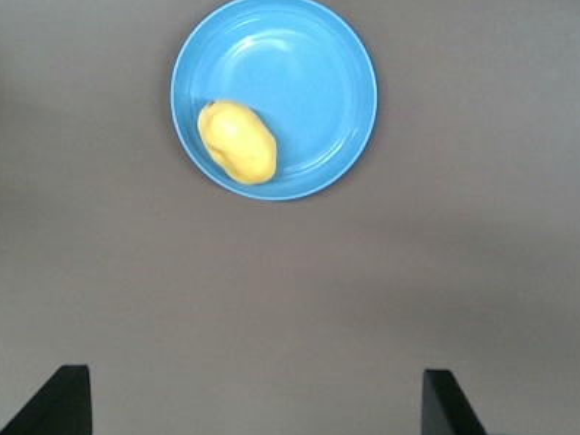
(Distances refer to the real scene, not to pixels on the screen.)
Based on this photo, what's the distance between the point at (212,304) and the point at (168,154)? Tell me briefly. Straight line: 17.1 centimeters.
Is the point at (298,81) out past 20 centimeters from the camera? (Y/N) Y
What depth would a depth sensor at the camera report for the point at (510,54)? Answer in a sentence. It's about 54.8 centimeters away.
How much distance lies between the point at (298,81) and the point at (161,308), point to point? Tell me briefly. Roughly 28.8 centimeters.
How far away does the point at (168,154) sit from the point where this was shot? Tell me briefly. 58.2 centimeters.
